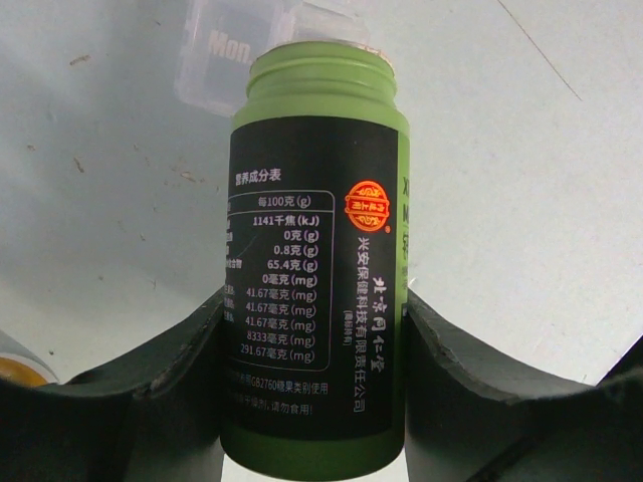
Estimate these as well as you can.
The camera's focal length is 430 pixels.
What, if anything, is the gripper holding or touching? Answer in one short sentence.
The gripper is holding a green bottle with a black label between its black fingers.
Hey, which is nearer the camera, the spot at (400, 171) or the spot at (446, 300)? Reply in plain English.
The spot at (400, 171) is closer to the camera.
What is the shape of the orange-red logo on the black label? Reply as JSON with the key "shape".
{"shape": "round"}
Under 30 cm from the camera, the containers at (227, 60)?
yep
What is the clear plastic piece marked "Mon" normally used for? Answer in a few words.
Sorting pills by day
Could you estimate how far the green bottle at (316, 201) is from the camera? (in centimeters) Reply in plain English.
About 9.7 cm.
